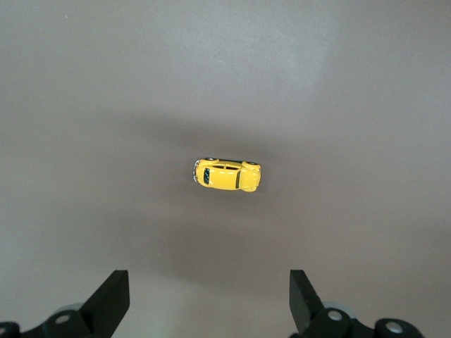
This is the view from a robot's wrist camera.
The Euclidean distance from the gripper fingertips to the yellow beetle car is 26.8 centimeters.
